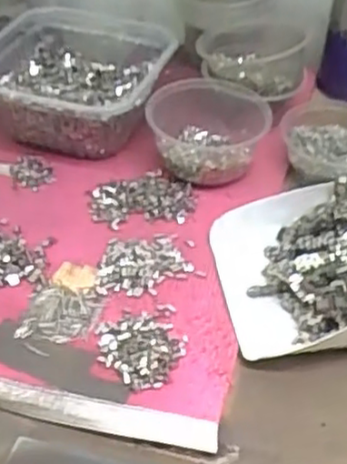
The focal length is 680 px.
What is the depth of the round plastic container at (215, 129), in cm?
65.8
